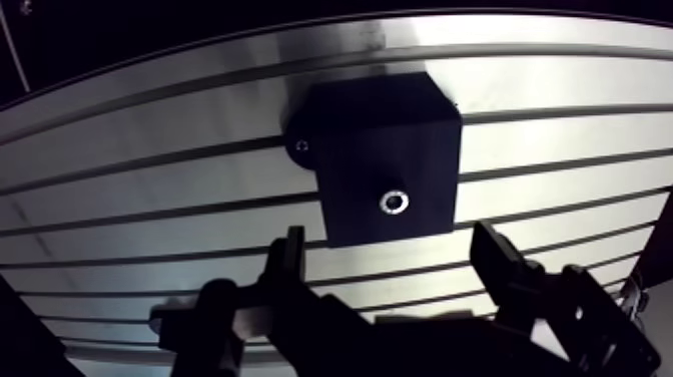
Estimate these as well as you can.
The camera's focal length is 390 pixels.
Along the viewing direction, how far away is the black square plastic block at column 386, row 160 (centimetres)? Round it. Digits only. 19
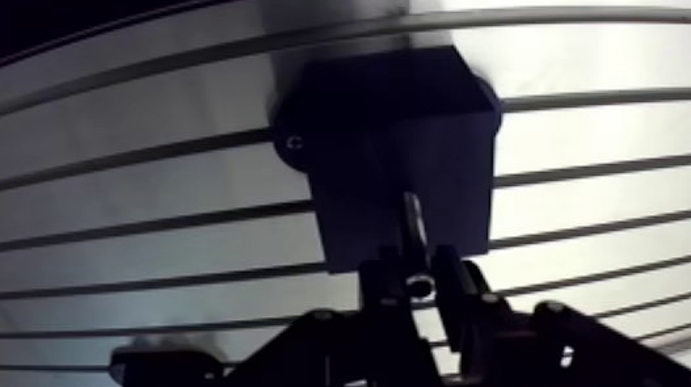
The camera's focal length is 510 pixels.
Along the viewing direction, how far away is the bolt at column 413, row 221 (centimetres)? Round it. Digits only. 19
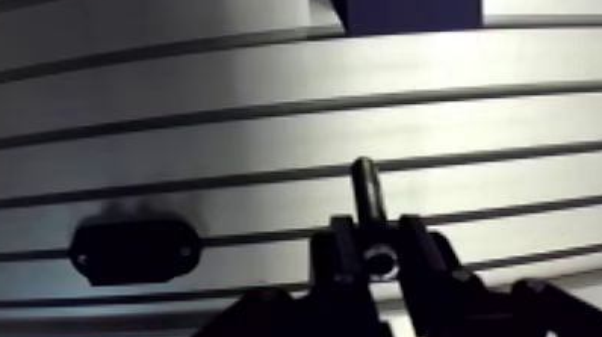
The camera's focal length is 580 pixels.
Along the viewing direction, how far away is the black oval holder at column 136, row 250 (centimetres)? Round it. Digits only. 42
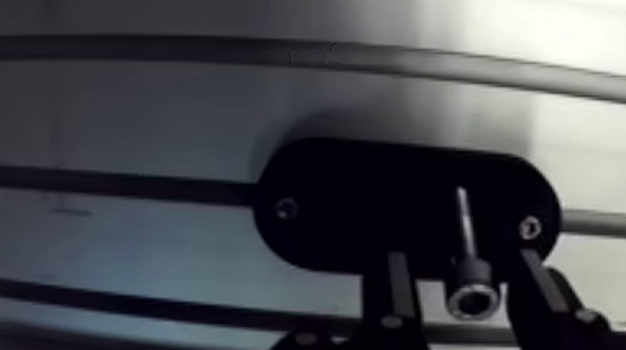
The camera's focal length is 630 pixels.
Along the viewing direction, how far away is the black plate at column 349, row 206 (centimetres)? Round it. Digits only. 21
